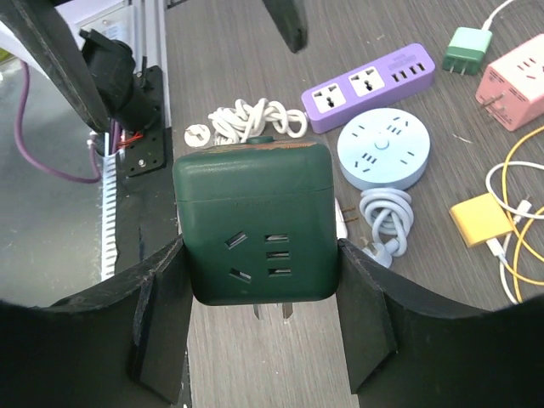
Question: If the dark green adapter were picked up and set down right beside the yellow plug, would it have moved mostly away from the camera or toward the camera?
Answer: Away from the camera

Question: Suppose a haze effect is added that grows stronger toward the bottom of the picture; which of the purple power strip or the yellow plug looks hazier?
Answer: The yellow plug

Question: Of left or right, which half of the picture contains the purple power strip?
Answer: Right

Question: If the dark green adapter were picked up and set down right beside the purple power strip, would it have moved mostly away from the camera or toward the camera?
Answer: Away from the camera

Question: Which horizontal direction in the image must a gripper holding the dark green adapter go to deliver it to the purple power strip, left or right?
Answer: Right

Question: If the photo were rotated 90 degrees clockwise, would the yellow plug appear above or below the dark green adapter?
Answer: Below

